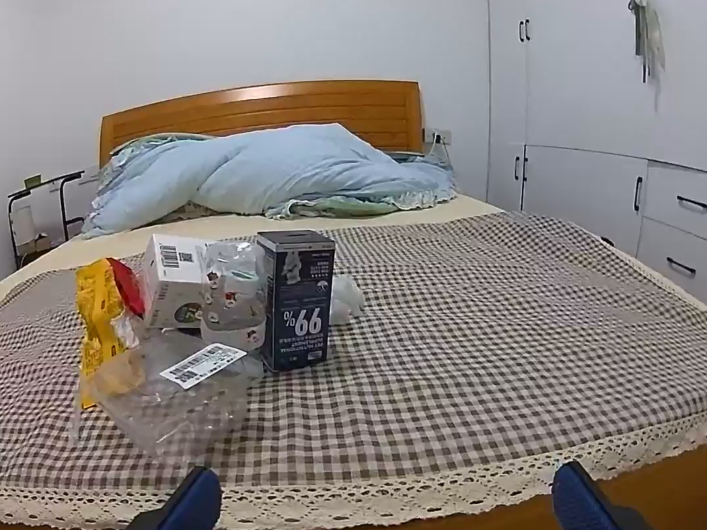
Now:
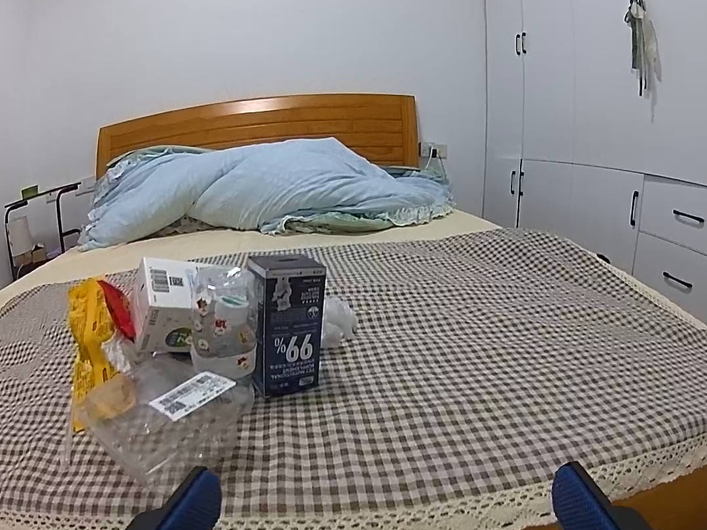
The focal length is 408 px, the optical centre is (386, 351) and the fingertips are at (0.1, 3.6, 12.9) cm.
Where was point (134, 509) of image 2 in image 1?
[143, 481]
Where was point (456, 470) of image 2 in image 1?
[465, 439]
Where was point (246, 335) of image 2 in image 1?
[256, 308]
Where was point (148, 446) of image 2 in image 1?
[160, 414]
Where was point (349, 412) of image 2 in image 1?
[358, 384]
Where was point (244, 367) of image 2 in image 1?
[254, 340]
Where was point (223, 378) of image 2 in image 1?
[234, 349]
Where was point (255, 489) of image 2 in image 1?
[265, 458]
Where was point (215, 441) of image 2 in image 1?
[225, 413]
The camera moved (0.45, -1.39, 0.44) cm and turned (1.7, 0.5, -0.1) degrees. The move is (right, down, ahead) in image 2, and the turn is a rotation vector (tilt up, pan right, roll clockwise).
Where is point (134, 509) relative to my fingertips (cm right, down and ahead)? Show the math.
In image 1: (143, 481)
Lens distortion: too large to triangulate
Depth by eye ~ 24.4 cm
Right of the camera ~ -18.8 cm
Down from the camera ~ 11.8 cm
Offset = (right, down, depth) - fingertips = (-18.8, 11.8, 24.4) - (0.1, 3.6, 12.9) = (-18.9, 8.2, 11.5) cm
Between the fingers? no
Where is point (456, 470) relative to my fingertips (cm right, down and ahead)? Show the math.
In image 1: (465, 439)
Lens distortion: too large to triangulate
Depth by eye ~ 30.8 cm
Right of the camera ~ 5.5 cm
Down from the camera ~ 9.3 cm
Offset = (right, down, depth) - fingertips = (5.5, 9.3, 30.8) - (0.1, 3.6, 12.9) = (5.4, 5.7, 17.9) cm
Between the fingers? no
